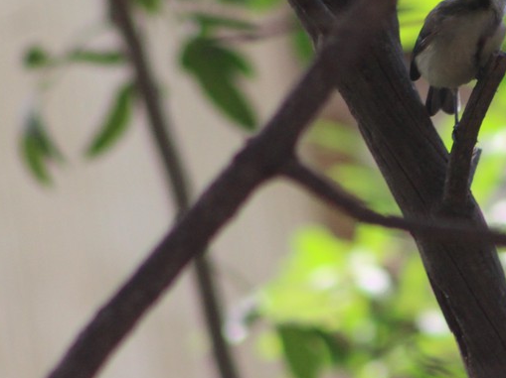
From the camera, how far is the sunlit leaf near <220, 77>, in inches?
66.9 in, roughly.

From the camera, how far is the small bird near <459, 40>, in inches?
48.7 in, roughly.

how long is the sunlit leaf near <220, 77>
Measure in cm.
About 10.5 cm.

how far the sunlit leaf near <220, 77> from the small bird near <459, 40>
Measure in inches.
20.5 in or so.

